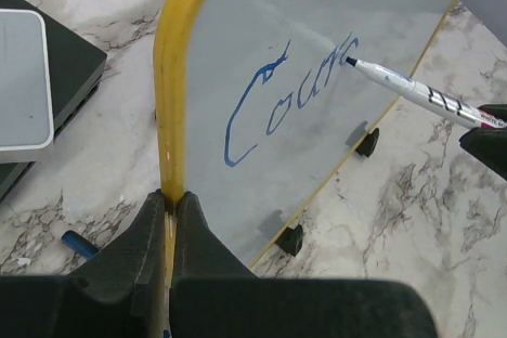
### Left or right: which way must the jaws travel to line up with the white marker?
right

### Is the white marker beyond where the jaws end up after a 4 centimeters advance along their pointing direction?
yes

